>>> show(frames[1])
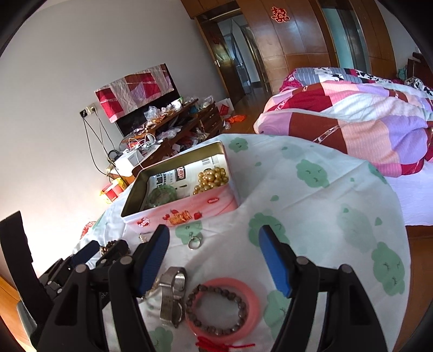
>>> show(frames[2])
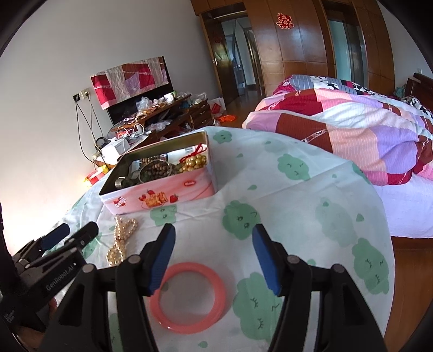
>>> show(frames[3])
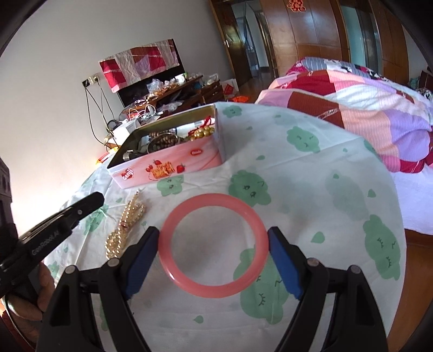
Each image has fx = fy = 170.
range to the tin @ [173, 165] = 23.3 centimetres.
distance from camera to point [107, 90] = 112.1 centimetres.
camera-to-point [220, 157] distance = 22.7 centimetres.
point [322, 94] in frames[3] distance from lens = 47.4 centimetres.
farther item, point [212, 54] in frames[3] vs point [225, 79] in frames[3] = Point [225, 79] in frames[3].
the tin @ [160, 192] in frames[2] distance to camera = 22.8 centimetres.
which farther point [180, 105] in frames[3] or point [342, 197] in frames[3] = Point [180, 105] in frames[3].
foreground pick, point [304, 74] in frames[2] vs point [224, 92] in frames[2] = Point [304, 74] in frames[2].
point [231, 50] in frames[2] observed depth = 293.3 centimetres.
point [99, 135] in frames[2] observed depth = 122.3 centimetres.
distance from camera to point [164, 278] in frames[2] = 14.9 centimetres.
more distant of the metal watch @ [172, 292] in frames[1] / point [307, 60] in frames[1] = Point [307, 60] in frames[1].
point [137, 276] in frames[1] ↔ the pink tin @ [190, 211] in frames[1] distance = 17.1 centimetres.
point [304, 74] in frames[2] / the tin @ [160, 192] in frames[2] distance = 297.2 centimetres.
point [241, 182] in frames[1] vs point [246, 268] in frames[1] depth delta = 11.4 centimetres.
